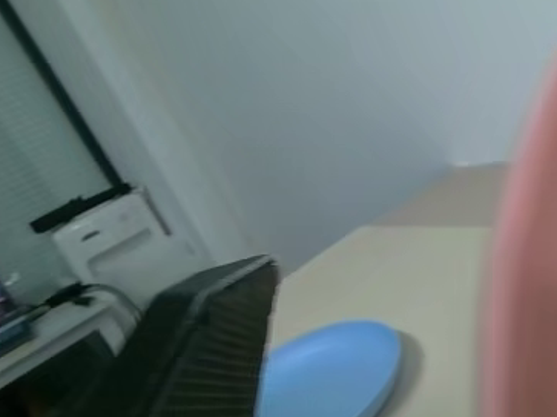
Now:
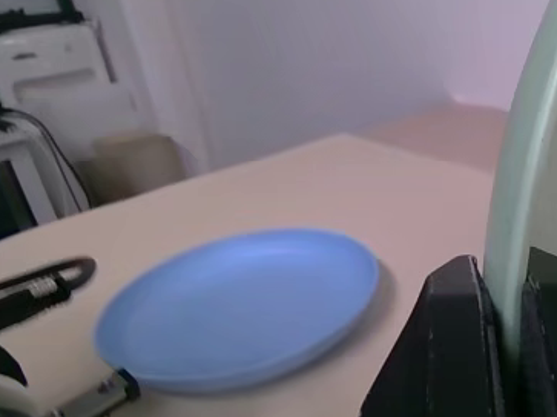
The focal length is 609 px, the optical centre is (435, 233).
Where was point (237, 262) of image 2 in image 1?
[286, 366]
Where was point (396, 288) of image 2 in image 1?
[423, 350]
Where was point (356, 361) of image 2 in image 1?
out of view
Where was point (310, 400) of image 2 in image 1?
out of view
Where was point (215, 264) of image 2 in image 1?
[269, 372]
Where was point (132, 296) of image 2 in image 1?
out of view
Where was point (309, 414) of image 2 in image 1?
out of view
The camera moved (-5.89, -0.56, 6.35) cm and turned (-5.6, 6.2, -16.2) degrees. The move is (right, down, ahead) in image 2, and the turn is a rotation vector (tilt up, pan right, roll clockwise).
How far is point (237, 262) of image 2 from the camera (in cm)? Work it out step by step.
Same point in image 1: (286, 366)
Lens distortion: small
With the camera's turn undone = (286, 366) rotated by (5.6, -6.2, 16.2) degrees = (193, 252)
Disparity in x = 193 - 237 = -44 px
Pixels from centre = 193 - 435 = -242 px
Depth = (focal length · move right - pixels from centre · move ahead) / disparity = (609 · (-5.89) - (-242) · 6.35) / (-44) = (-3587.01 - (-1536.7)) / (-44) = -2050.31 / (-44) = 46.6 cm
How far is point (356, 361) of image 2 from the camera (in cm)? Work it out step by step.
Same point in image 1: out of view, so can't triangulate
Depth by eye ≈ 36.9 cm
